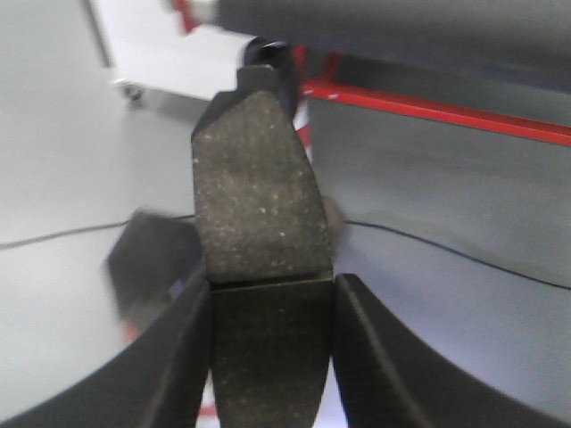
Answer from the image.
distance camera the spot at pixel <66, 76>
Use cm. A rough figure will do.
169 cm
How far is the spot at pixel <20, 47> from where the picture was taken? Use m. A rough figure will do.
1.81 m
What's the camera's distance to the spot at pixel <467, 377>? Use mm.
74 mm
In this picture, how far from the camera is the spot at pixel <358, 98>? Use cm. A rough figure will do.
129 cm
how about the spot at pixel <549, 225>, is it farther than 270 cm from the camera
no
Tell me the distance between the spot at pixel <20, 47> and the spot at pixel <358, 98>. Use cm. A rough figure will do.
141 cm
